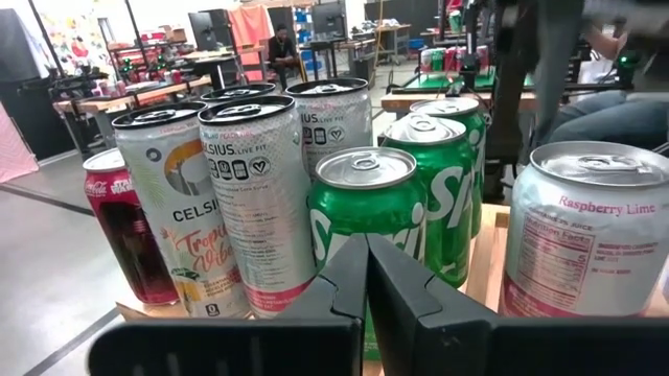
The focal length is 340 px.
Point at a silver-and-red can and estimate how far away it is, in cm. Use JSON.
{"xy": [110, 192], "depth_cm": 22.6}
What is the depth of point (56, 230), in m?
2.645
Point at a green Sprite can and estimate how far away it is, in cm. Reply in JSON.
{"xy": [429, 136], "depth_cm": 20.8}
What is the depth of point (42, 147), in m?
3.821
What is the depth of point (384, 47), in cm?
531.4
